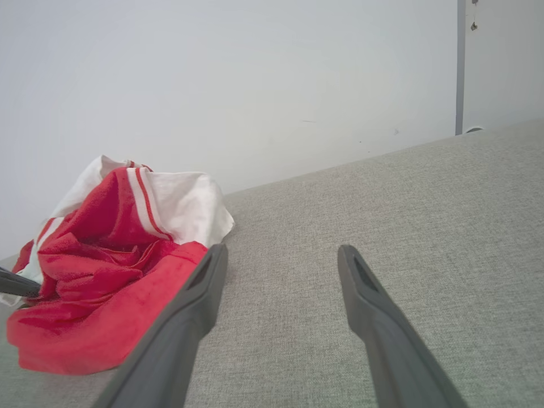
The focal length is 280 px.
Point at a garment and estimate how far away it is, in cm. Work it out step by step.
Pixel: (103, 271)
Opposite edges: (21, 366), (180, 173)
Size in the image = √((180 − 21)² + (366 − 173)²) = 250 px
Physical size ≈ 18.7 cm
Distance from the camera = focal length × physical size ÷ size in the image = 280 × 18.7 ÷ 250 = 20.9 cm
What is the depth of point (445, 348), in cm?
14.4
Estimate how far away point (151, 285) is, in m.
0.208
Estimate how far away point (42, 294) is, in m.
0.219
